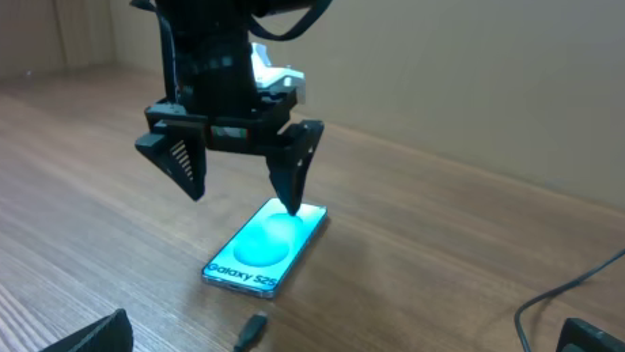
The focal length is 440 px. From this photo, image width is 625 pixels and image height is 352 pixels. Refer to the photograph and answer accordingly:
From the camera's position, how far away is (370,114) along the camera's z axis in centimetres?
69.3

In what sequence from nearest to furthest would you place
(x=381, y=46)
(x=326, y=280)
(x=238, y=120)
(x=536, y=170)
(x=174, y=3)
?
(x=174, y=3) < (x=238, y=120) < (x=326, y=280) < (x=536, y=170) < (x=381, y=46)

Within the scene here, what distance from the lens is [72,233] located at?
42.9 centimetres

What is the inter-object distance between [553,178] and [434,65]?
0.727 ft

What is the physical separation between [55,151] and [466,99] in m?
0.548

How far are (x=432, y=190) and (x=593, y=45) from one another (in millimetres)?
249

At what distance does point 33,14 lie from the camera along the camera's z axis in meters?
0.872

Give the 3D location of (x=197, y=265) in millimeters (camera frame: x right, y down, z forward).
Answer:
(-100, 79, 395)

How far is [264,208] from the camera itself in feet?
1.540

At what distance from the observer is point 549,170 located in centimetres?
56.0

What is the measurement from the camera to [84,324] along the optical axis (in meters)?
0.330

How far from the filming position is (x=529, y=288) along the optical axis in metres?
0.383

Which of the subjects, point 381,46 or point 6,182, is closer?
point 6,182

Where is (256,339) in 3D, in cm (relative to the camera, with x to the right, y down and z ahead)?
(-4.0, 11.8, 32.3)

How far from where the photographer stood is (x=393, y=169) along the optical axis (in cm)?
59.1

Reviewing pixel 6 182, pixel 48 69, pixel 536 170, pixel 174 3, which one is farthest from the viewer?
pixel 48 69

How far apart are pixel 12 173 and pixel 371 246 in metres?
0.421

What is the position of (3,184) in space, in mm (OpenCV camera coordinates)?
(-338, 9, 507)

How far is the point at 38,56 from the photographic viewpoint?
0.899 metres

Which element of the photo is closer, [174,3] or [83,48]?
[174,3]

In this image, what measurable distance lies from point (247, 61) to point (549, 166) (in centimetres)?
43.9

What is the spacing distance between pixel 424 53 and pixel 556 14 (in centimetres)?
17.1

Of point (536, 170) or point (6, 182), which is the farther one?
point (536, 170)
